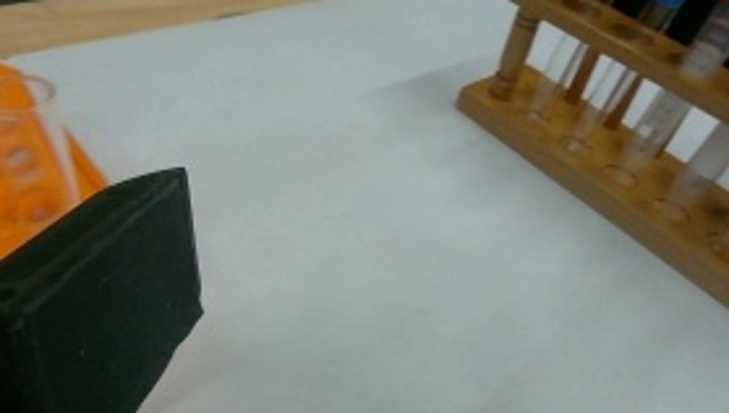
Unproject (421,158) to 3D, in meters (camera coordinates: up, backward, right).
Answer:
(0.026, -0.302, 0.031)

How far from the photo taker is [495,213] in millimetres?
279

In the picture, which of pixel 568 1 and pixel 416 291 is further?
pixel 568 1

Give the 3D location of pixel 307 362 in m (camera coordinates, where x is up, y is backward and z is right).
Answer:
(-0.055, -0.210, -0.020)

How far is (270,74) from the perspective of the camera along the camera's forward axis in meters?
0.338

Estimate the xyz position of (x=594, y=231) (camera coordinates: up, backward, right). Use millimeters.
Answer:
(-13, -280, 117)

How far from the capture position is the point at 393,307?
231mm

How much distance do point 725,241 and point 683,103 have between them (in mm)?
75

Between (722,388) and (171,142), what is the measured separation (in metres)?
0.269

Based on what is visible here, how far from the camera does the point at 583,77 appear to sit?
326 millimetres

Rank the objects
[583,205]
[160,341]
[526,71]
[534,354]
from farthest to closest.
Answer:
[526,71] → [583,205] → [534,354] → [160,341]

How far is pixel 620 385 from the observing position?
0.219 meters

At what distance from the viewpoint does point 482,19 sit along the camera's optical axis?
0.438 metres

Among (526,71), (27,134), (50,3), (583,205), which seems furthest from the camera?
(50,3)

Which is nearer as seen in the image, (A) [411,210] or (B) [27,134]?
(B) [27,134]

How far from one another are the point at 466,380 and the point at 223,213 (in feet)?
0.408

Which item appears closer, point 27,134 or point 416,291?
point 27,134

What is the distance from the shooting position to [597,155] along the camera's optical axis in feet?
0.994

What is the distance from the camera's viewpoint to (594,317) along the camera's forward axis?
0.241 metres

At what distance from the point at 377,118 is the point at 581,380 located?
0.174 metres

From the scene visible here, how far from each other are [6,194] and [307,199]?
0.118 metres

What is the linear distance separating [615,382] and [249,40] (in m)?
0.284

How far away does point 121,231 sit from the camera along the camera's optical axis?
0.072 metres
